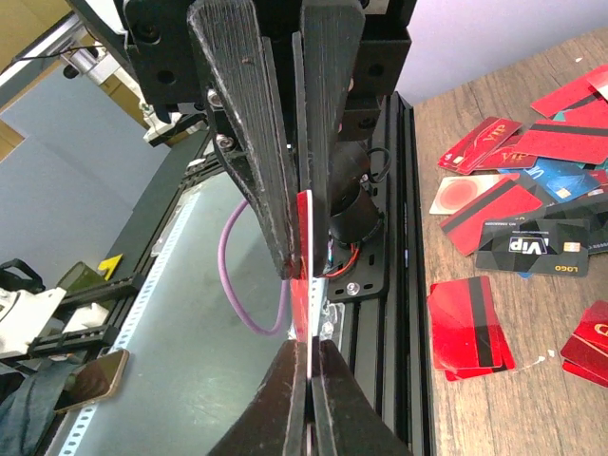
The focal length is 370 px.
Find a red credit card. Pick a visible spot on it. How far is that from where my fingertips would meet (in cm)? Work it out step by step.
Where the fingertips would meet: at (308, 361), depth ≈ 9.5 cm
Red credit card: at (507, 199), depth ≈ 37.1 cm
Forward = object depth - fingertip depth = 37.1 - 9.5 = 27.6 cm
Right of the fingertips ≈ 20.6 cm
Down from the fingertips ≈ -6.4 cm
Straight-line distance = √(forward² + right² + down²) = √(27.6² + 20.6² + (-6.4)²) = 35.0 cm
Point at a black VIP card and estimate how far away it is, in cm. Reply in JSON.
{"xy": [552, 247], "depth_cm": 32.0}
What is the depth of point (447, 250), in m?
0.383
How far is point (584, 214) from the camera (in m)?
0.319
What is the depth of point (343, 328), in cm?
38.9
